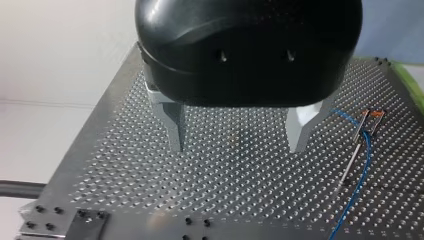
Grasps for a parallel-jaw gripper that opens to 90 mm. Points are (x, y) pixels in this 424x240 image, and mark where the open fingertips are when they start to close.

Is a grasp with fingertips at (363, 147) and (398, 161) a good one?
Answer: No

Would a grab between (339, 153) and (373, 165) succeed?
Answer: No

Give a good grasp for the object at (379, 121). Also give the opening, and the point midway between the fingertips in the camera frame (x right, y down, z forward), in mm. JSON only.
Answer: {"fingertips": [[351, 123], [384, 134]], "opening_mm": 51, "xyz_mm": [249, -1, 499]}

